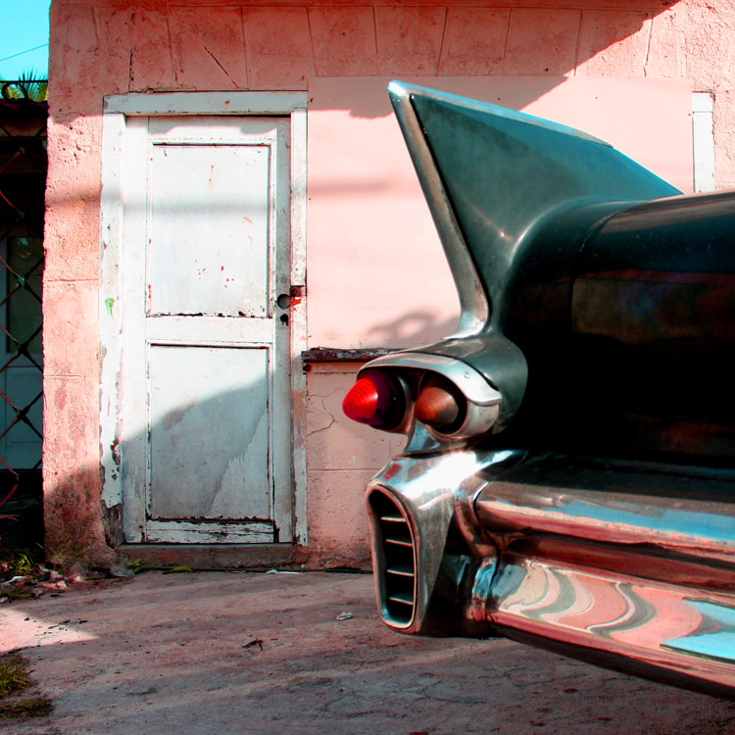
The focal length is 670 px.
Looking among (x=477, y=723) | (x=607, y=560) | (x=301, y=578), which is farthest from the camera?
(x=301, y=578)

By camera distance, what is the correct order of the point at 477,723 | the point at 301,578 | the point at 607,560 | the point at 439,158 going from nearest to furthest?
the point at 607,560 → the point at 439,158 → the point at 477,723 → the point at 301,578

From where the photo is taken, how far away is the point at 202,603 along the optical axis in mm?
2936

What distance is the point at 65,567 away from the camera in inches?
135

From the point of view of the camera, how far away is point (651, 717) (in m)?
1.83

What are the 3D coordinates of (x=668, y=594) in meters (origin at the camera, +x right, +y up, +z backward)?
(0.47, -0.35, -1.04)

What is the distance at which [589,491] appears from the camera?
3.81 feet

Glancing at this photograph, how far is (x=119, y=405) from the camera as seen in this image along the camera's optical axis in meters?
3.54

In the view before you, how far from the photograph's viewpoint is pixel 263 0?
3469mm

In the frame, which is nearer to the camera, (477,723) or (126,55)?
(477,723)

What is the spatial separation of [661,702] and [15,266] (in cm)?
633

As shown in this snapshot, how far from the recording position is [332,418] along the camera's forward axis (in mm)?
3453

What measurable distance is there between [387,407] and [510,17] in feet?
9.83

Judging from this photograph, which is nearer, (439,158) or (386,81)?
(439,158)

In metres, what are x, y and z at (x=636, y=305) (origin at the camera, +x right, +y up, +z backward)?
(0.50, 0.12, -1.24)

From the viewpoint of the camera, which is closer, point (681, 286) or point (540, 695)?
point (681, 286)

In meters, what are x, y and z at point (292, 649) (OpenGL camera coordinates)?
(-0.27, -1.02, -2.41)

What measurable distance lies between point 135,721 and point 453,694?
0.93 meters

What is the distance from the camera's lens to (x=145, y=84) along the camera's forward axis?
3541 mm

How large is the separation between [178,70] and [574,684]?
3383mm

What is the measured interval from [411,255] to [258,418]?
1184mm

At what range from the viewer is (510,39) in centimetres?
352

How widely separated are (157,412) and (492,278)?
258 centimetres
